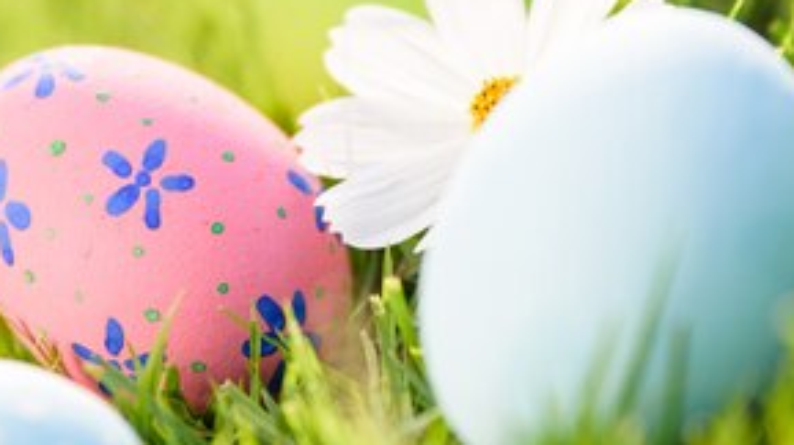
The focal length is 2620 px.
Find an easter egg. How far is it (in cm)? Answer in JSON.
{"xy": [627, 234], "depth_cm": 30.3}
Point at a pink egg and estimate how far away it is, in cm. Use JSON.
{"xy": [144, 221], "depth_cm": 35.2}
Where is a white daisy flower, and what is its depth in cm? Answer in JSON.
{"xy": [449, 70], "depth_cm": 36.9}
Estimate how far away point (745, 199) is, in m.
0.30
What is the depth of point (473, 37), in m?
0.37
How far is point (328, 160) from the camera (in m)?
0.36
